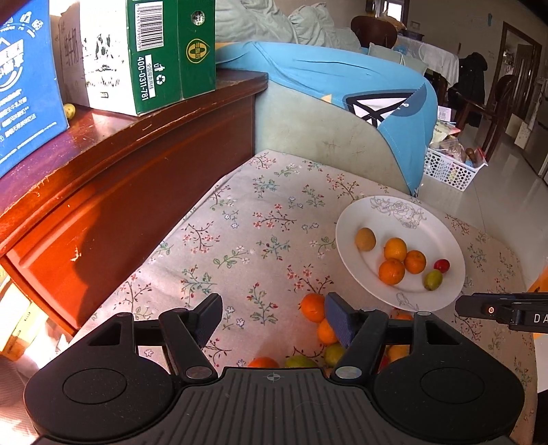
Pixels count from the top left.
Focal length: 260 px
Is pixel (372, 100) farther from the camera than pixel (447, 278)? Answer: yes
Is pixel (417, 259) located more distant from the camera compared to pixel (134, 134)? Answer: yes
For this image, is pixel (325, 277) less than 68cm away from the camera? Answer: yes
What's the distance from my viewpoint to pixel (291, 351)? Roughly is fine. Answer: 24cm
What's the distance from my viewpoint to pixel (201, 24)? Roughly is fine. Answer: 20cm
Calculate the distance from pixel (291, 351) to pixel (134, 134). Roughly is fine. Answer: 27cm
